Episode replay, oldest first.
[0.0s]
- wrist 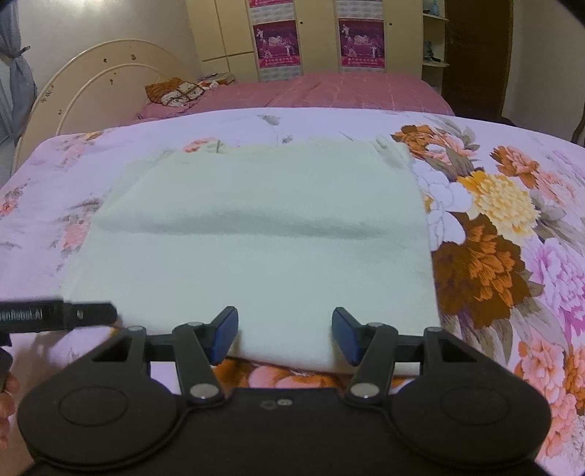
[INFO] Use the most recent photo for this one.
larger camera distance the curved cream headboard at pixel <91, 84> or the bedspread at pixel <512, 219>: curved cream headboard
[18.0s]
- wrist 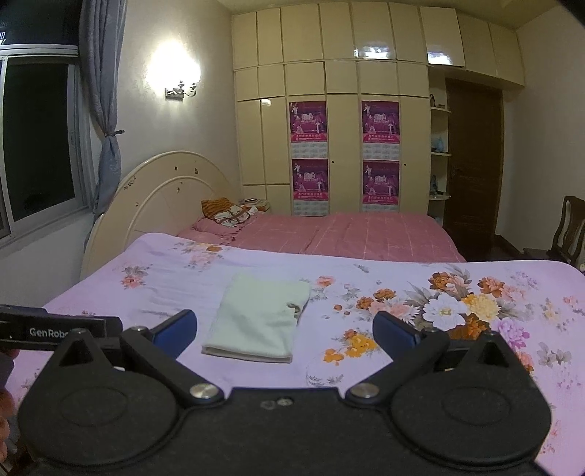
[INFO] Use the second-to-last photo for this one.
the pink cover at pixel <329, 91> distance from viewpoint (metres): 1.3
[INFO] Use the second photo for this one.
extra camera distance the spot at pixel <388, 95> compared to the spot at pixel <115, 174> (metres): 1.1
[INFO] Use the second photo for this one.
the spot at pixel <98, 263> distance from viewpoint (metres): 1.3
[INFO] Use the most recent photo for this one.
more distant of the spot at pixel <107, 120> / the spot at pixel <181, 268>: spot at pixel <107, 120>
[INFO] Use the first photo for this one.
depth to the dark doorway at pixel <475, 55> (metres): 1.8
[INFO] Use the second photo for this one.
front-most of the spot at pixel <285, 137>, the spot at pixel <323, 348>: spot at pixel <323, 348>
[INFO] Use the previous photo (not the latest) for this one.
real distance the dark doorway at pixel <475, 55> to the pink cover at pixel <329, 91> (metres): 2.2
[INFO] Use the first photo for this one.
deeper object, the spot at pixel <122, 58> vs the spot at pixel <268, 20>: spot at pixel <268, 20>
